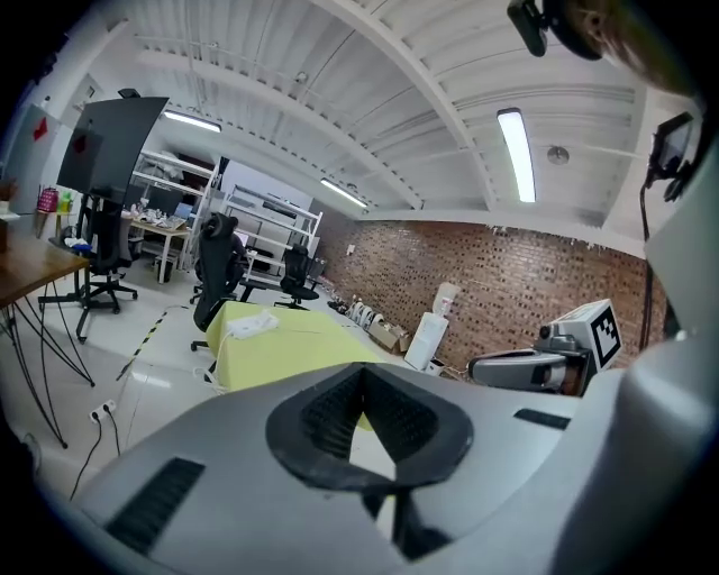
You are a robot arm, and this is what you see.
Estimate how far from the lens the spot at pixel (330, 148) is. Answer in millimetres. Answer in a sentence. The depth of the spot at pixel (330, 148) is 2518 millimetres.
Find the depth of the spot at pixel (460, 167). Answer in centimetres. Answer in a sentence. Along the camera's viewing axis, the spot at pixel (460, 167) is 193.5 centimetres out.
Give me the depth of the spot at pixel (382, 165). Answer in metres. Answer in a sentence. The spot at pixel (382, 165) sits 2.478 metres from the camera.
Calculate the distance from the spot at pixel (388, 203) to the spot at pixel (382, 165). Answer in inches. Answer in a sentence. Measured in 3D, the distance from the spot at pixel (388, 203) to the spot at pixel (382, 165) is 64.3 inches.
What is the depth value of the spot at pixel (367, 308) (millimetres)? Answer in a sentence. Seen from the camera, the spot at pixel (367, 308) lies at a depth of 3434 millimetres.
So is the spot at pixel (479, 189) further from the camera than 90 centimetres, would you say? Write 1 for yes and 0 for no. 1
